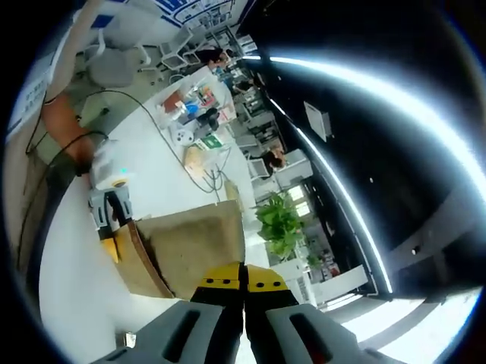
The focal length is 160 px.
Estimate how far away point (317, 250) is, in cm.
537.7
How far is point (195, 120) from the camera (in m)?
0.883
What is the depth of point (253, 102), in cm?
573.3
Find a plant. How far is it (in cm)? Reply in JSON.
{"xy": [281, 229], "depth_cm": 80.0}
